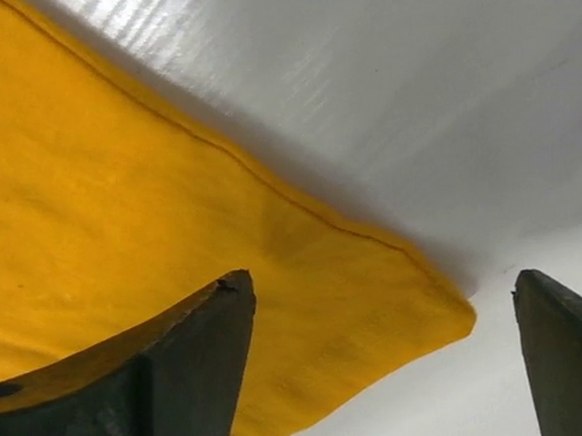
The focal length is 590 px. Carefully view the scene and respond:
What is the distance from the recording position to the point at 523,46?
0.389 ft

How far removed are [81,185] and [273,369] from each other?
0.090 m

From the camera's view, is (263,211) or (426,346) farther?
(426,346)

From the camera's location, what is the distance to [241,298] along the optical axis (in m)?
0.136

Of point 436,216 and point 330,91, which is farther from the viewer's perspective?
point 436,216

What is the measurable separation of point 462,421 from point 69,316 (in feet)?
0.488

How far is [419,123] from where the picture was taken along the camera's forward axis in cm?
13.4

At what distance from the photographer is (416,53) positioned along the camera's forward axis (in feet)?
0.400

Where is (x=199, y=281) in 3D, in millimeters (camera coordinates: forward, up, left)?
(174, -18, 25)

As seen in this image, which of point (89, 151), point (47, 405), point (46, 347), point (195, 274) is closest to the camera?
point (47, 405)

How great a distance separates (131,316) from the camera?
0.185 meters

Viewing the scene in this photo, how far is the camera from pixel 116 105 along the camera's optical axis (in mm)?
134

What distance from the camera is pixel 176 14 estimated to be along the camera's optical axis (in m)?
0.120

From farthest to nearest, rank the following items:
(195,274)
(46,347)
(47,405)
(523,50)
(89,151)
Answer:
(46,347), (195,274), (89,151), (523,50), (47,405)

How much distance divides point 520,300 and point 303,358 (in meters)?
0.086

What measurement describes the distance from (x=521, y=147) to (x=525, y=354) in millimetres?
50

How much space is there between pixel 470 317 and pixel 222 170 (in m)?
0.088

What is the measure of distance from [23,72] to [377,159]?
0.258 feet

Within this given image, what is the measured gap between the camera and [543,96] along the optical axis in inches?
4.98

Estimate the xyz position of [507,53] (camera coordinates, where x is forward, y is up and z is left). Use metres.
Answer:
(0.120, 0.036, -0.047)

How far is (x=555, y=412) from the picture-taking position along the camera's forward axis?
0.104 metres

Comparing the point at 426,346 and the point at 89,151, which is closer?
the point at 89,151

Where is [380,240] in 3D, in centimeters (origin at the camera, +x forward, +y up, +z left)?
(16.0, -0.6, -2.5)
